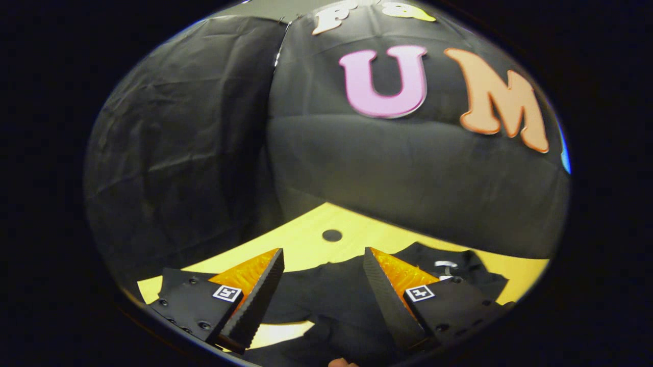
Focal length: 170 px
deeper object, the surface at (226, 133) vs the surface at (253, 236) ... the surface at (253, 236)
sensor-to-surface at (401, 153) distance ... 39.0 centimetres
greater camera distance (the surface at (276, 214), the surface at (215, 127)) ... the surface at (276, 214)
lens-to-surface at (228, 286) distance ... 7.2 centimetres
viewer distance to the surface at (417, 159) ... 36.6 centimetres
